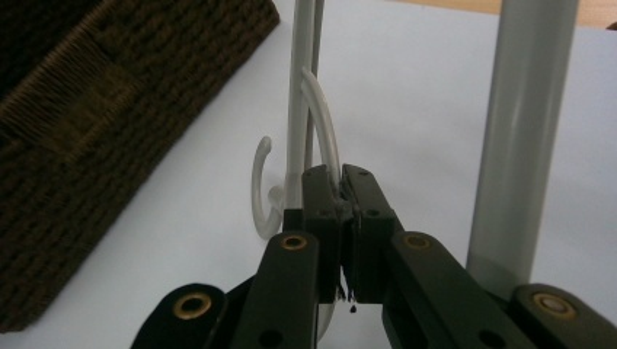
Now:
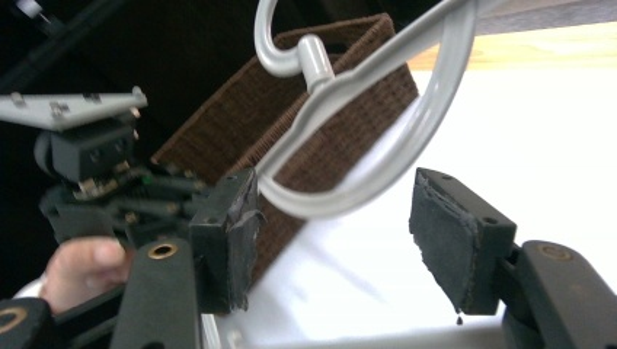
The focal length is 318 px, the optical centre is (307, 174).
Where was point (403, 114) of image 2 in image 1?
[261, 47]
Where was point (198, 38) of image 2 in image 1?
out of view
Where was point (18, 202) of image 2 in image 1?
out of view
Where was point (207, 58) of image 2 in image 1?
out of view
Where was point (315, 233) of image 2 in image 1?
[144, 210]
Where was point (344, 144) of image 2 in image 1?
[175, 91]
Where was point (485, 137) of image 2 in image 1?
[346, 90]
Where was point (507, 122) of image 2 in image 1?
[371, 72]
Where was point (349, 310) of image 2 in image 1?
hidden
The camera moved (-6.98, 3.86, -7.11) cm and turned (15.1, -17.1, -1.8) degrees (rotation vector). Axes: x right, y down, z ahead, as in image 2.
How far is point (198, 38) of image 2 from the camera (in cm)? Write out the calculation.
Match in image 1: out of view, so can't triangulate
Depth by eye ~ 108.7 cm
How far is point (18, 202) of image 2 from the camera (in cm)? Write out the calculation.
Match in image 1: out of view, so can't triangulate
Depth by eye ~ 98.2 cm
